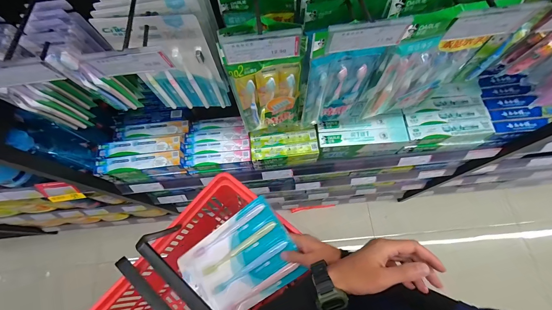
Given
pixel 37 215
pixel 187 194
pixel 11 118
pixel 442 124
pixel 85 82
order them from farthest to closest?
1. pixel 37 215
2. pixel 187 194
3. pixel 442 124
4. pixel 11 118
5. pixel 85 82

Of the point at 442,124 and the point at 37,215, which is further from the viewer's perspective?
the point at 37,215

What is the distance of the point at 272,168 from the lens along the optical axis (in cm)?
73.7

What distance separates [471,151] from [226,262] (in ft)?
2.506

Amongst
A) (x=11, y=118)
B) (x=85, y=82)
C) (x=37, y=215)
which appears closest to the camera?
(x=85, y=82)

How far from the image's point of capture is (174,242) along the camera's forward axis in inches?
21.76

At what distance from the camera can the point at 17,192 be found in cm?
74.1

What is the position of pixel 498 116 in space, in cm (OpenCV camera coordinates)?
(60.3, -10.4, 67.0)

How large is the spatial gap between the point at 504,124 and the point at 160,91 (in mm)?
877

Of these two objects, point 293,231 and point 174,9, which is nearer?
point 174,9

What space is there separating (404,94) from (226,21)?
1.287 ft

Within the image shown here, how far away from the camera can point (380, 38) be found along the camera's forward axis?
0.325 metres

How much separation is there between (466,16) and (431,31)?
0.076 m

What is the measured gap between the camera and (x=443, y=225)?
1.658 m

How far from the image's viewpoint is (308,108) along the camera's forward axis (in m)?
0.545

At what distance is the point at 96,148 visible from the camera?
70.0 centimetres

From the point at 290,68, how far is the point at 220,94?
0.190 meters

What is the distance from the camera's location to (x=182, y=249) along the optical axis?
558 mm

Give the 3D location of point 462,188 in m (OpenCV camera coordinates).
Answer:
(1.027, 0.186, 1.363)

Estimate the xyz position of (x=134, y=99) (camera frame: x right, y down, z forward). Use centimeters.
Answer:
(-31.6, -12.4, 55.1)

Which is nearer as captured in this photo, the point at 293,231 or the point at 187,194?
the point at 293,231

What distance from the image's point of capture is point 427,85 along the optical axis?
50.8 centimetres

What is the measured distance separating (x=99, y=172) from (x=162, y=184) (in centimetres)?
16.8
